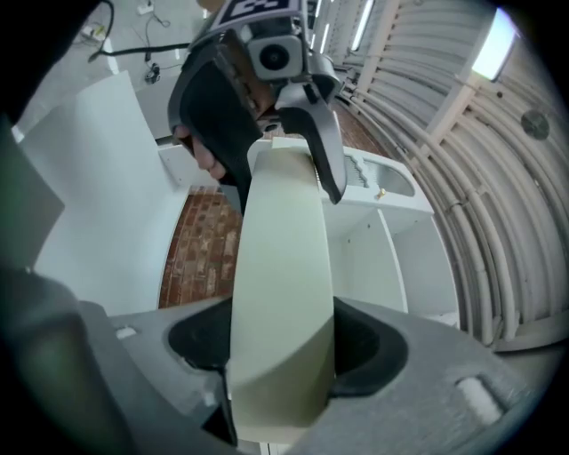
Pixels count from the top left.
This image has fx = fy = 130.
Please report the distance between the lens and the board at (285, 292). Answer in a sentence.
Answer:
In camera coordinates, the board at (285, 292) has a depth of 9 centimetres.
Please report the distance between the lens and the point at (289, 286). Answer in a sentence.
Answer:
In camera coordinates, the point at (289, 286) has a depth of 9 centimetres.
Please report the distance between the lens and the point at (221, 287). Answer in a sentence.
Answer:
In camera coordinates, the point at (221, 287) has a depth of 50 centimetres.
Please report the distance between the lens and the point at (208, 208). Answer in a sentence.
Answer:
In camera coordinates, the point at (208, 208) has a depth of 67 centimetres.
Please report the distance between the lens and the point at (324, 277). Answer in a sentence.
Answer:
In camera coordinates, the point at (324, 277) has a depth of 9 centimetres.
